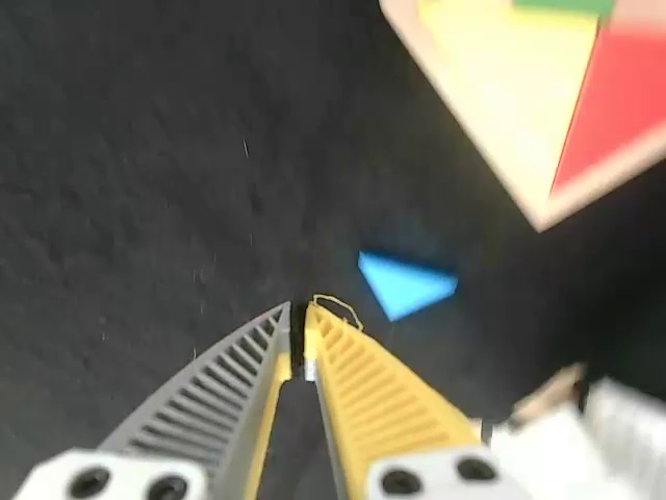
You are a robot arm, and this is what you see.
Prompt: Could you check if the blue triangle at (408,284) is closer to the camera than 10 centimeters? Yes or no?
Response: no

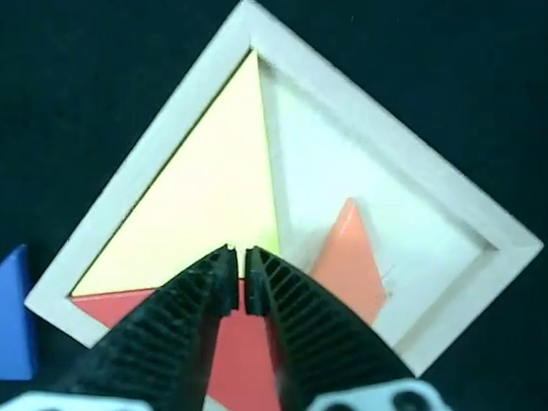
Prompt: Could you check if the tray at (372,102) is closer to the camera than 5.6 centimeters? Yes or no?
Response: no

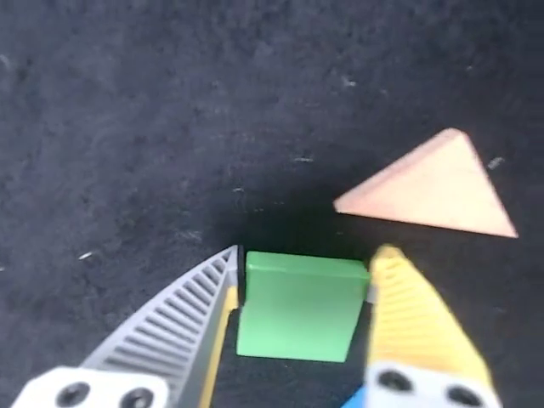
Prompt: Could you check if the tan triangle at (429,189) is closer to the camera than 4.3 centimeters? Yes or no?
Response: no

